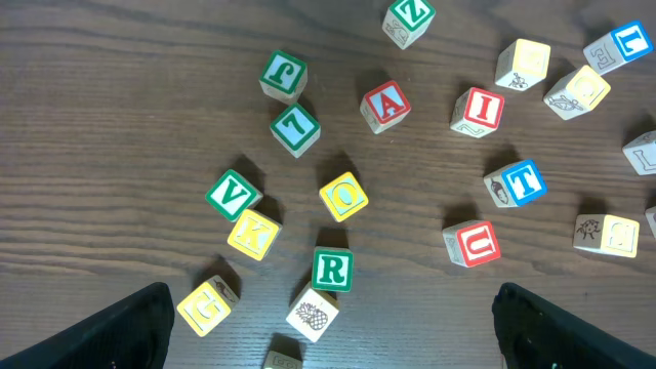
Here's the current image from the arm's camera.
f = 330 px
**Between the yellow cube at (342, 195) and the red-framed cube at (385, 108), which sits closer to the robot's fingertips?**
yellow cube

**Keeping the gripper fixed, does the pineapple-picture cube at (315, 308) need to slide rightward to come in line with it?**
yes

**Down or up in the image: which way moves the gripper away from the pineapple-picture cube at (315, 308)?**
up

